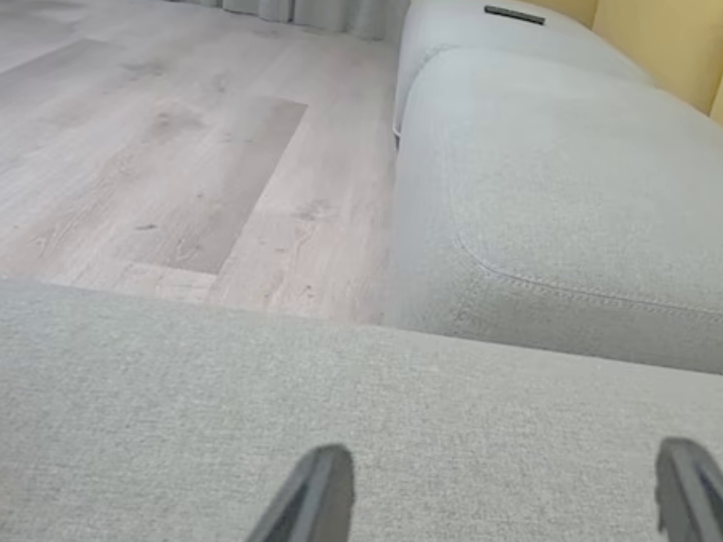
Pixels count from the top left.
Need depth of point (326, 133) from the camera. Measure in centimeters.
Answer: 218.4 cm.
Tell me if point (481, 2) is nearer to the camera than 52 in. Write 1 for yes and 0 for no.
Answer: 0
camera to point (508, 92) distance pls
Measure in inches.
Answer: 45.8 in.
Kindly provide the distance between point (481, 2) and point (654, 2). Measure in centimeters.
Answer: 45.0 cm.
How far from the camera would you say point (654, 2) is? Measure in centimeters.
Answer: 205.1 cm.
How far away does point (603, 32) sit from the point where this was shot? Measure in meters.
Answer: 2.536 m.
